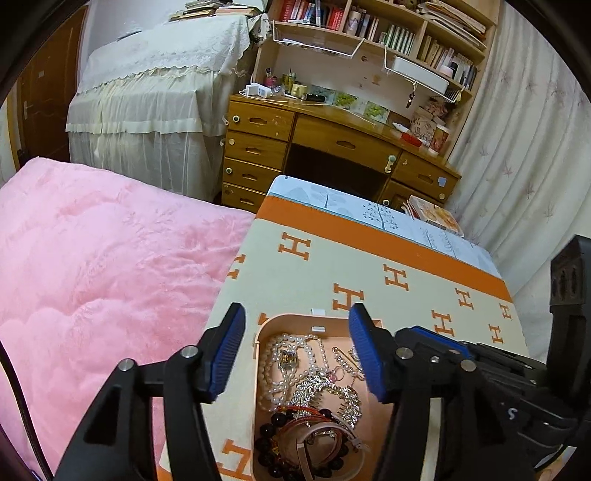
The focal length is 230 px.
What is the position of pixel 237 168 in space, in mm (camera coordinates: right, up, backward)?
(-301, 438, -1131)

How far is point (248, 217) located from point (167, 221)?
0.21m

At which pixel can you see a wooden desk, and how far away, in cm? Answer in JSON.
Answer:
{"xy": [332, 137], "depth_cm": 92.0}

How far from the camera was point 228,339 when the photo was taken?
0.299ft

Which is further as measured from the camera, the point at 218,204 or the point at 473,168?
the point at 218,204

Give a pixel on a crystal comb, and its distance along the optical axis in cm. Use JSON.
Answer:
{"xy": [321, 388], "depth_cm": 20.0}

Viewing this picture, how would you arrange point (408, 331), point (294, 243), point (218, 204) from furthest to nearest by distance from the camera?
point (218, 204), point (294, 243), point (408, 331)

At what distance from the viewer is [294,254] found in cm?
33.7

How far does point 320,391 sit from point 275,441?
7.2cm

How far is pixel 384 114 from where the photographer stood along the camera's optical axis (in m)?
1.20

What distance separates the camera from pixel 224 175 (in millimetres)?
1172

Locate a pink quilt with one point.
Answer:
(92,277)

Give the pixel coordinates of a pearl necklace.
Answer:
(295, 338)

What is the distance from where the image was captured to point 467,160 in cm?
84.3

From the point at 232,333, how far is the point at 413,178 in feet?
3.61

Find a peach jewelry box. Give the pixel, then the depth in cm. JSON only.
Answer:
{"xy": [370, 417], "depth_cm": 18.7}

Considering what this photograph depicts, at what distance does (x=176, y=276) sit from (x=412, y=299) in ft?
1.41

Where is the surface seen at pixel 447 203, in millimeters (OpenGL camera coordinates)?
(805, 252, -980)

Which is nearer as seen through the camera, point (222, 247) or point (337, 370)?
point (337, 370)

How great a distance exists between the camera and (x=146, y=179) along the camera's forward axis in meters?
1.13

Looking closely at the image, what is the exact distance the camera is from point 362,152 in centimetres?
93.2

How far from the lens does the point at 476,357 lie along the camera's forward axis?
10.9 centimetres

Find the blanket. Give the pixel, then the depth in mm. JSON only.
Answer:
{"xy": [332, 266], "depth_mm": 335}
